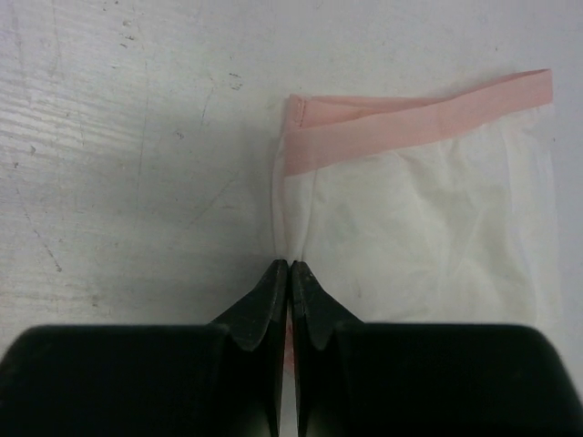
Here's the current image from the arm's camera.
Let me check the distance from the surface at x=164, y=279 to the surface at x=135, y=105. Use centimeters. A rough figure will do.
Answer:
6
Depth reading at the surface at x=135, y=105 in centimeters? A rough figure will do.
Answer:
12
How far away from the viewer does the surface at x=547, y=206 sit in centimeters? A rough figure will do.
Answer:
20
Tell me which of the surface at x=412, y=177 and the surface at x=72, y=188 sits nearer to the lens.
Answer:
surface at x=72, y=188
